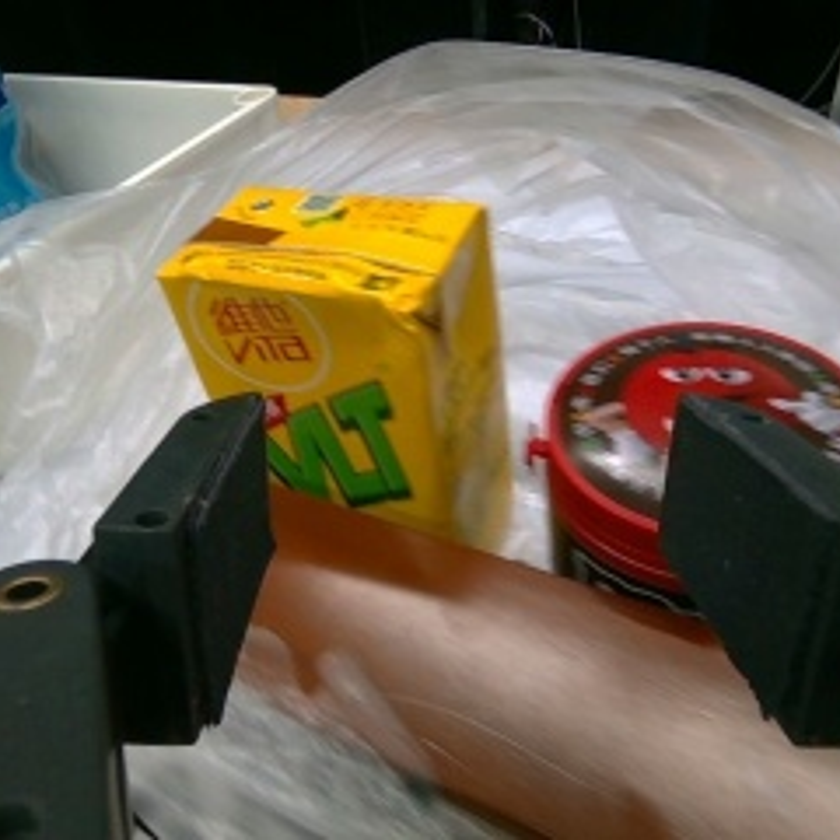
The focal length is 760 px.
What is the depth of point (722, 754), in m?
0.122
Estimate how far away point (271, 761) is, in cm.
13.5
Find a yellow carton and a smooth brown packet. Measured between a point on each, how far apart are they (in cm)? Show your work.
Yellow carton: pixel (351, 351), depth ≈ 15.5 cm
Smooth brown packet: pixel (537, 684), depth ≈ 13.6 cm
Offset across the image ≈ 7.0 cm
Depth offset = 15.5 - 13.6 = 1.9 cm
Straight-line distance = sqrt(offset across the image^2 + depth offset^2) = sqrt(7.0^2 + 1.9^2) = 7.3 cm
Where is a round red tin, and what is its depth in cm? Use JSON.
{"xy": [617, 463], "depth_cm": 14.6}
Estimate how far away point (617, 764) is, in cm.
12.4
